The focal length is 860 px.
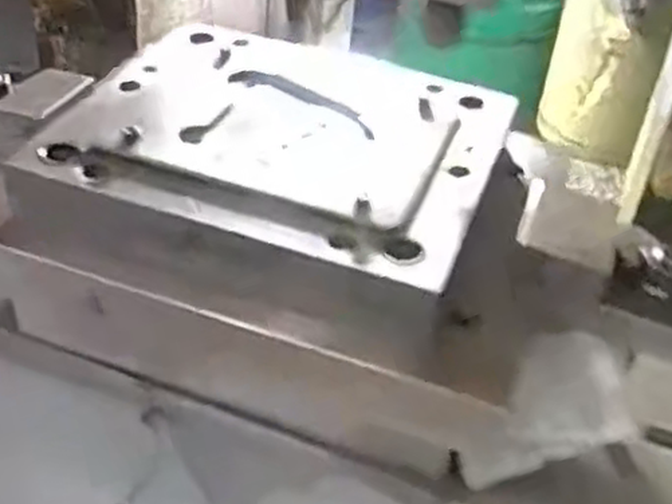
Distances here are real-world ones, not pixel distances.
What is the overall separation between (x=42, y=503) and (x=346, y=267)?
0.905 feet

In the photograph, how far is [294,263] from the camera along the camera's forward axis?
0.56 meters

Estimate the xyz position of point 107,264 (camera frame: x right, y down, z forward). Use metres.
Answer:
(-0.161, 0.009, 0.603)

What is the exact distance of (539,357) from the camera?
629mm

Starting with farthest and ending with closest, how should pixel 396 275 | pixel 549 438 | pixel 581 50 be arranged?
pixel 581 50, pixel 549 438, pixel 396 275

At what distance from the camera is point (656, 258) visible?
0.63 meters

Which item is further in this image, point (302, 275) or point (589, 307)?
point (589, 307)

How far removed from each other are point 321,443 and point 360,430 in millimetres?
34

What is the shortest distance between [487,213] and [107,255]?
272 mm

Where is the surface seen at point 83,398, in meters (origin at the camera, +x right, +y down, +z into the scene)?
(-0.202, 0.117, 0.688)

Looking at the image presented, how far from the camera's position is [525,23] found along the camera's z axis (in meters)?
2.53

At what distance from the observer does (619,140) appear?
66.47 inches

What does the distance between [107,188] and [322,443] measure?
0.25 metres

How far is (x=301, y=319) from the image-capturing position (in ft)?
1.91

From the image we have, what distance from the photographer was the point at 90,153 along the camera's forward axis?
2.034 feet

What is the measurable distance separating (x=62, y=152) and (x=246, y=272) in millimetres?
169

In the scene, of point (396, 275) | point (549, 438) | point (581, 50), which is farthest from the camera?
point (581, 50)

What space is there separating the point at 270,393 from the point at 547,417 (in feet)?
0.68

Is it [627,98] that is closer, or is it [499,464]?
[499,464]

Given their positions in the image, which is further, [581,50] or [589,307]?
[581,50]

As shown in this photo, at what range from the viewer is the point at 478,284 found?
2.076 feet

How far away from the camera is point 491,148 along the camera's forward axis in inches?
26.63

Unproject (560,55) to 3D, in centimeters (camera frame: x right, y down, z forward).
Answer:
(43.8, -38.5, 167.4)
